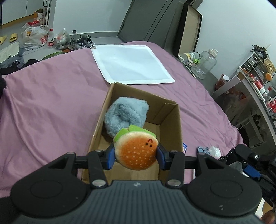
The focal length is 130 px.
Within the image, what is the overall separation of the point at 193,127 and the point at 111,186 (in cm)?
40.4

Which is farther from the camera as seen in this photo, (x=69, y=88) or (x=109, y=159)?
(x=69, y=88)

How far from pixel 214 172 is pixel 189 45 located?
1.07 meters

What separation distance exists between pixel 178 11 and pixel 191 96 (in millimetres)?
580

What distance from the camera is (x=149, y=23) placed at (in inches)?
45.21

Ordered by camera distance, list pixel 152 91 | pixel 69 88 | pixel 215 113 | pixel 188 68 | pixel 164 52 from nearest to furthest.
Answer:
pixel 69 88 < pixel 152 91 < pixel 215 113 < pixel 164 52 < pixel 188 68

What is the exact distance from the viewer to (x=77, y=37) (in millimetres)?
1022

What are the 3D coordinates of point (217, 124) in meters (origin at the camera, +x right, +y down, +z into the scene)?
(0.356, 0.040, 0.486)

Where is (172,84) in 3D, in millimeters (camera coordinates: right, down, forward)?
(146, -124, 501)

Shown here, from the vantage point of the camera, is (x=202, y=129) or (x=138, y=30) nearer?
(x=202, y=129)

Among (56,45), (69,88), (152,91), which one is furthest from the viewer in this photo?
(56,45)

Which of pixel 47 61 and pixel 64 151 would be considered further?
pixel 47 61

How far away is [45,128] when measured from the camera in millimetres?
235

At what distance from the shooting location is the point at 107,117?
0.24 meters

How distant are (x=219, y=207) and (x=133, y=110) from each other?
0.21 m

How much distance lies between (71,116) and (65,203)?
0.882ft

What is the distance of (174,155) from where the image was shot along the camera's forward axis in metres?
0.10

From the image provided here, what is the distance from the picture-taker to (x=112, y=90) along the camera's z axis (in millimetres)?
261

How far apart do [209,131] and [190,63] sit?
535mm

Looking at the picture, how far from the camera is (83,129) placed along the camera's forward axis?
0.894 ft

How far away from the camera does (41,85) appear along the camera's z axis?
0.933ft

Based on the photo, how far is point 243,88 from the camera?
0.73 m

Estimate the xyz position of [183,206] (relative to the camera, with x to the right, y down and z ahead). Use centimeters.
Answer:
(2.0, 3.9, 4.2)
